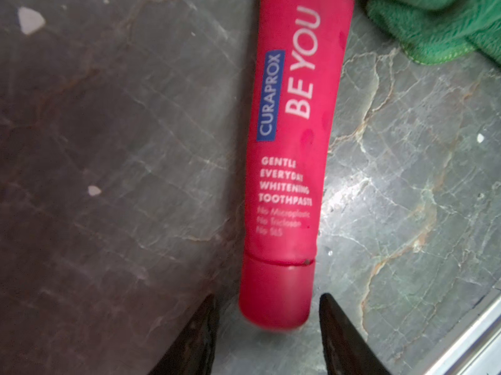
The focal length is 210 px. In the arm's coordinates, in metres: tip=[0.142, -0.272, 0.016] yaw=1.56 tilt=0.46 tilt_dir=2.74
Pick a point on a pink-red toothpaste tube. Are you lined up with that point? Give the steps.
Pink-red toothpaste tube: pixel (303, 26)
Going straight down, the gripper lands at: (266, 294)
Offset right in the image: about 0.010 m
Offset up in the image: about 0.106 m
Image right, in the arm's axes = (cos(yaw), sin(yaw)) = (cos(1.56), sin(1.56)) = (0.011, 1.000)
Image up, in the arm's axes = (-sin(yaw), cos(yaw)) = (-1.000, 0.011)
Move = offset right * image right + offset up * image up = 0.010 * (0.011, 1.000) + 0.106 * (-1.000, 0.011) = (-0.106, 0.011) m
Target = tip + move = (0.142, -0.272) + (-0.106, 0.011) = (0.036, -0.261) m
Distance to move = sqrt((-0.106)^2 + 0.011^2) = 0.107 m
Lined up (within 0.02 m)? 0.107 >= 0.02, so no
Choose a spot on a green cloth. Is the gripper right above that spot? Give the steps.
Green cloth: pixel (418, 19)
Going straight down, the gripper lands at: (266, 294)
Offset right in the image: about 0.067 m
Offset up in the image: about 0.120 m
Image right, in the arm's axes = (cos(yaw), sin(yaw)) = (cos(1.56), sin(1.56)) = (0.011, 1.000)
Image up, in the arm's axes = (-sin(yaw), cos(yaw)) = (-1.000, 0.011)
Move = offset right * image right + offset up * image up = 0.067 * (0.011, 1.000) + 0.120 * (-1.000, 0.011) = (-0.119, 0.068) m
Target = tip + move = (0.142, -0.272) + (-0.119, 0.068) = (0.023, -0.204) m
Distance to move = sqrt((-0.119)^2 + 0.068^2) = 0.137 m
Lined up (within 0.02 m)? 0.137 >= 0.02, so no
